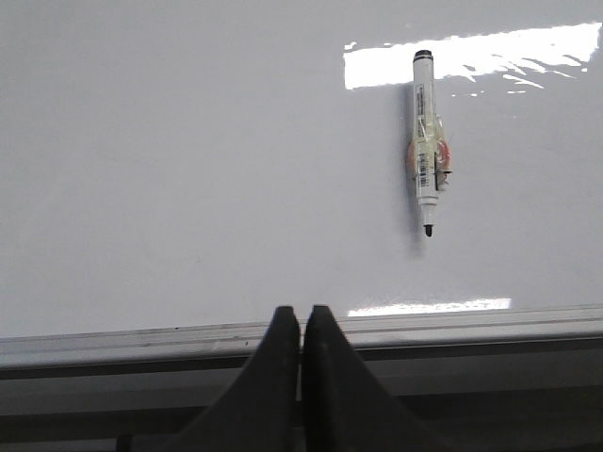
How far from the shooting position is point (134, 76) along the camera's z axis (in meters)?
0.371

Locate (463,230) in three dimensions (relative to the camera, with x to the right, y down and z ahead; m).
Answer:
(0.115, 0.016, 0.334)

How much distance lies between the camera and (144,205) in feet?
1.128

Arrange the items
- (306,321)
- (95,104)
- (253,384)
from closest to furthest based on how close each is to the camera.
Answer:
(253,384)
(306,321)
(95,104)

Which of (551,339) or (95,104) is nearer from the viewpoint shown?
(551,339)

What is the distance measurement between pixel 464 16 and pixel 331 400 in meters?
0.376

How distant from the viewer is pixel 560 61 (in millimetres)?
365

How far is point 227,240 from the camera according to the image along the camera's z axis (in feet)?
1.102

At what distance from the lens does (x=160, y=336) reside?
318mm

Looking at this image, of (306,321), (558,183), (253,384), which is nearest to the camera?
(253,384)

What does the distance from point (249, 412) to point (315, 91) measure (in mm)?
319

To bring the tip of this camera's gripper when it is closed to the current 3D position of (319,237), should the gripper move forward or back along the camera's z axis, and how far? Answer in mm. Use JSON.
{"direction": "forward", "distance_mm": 219}

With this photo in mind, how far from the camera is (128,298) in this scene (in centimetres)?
32.7

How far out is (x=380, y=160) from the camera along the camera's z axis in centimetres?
34.9

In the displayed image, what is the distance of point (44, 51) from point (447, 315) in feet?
1.216

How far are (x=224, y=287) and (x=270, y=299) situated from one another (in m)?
0.034

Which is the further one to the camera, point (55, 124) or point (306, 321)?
point (55, 124)

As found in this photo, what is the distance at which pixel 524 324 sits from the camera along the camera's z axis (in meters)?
0.316

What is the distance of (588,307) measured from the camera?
12.58 inches

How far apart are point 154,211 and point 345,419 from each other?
29.9cm

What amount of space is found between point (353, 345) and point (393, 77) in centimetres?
20.5

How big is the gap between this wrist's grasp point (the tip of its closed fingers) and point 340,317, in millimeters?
211

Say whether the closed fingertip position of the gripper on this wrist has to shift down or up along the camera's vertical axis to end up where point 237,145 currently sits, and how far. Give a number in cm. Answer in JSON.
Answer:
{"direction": "up", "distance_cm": 8.0}

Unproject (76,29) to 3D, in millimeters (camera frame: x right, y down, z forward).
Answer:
(-183, -145, 382)

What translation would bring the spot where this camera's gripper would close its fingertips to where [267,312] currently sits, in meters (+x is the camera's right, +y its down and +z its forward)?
(-0.024, 0.040, 0.207)

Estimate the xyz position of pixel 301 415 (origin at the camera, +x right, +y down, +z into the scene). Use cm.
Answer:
(0.0, 4.6, 10.4)
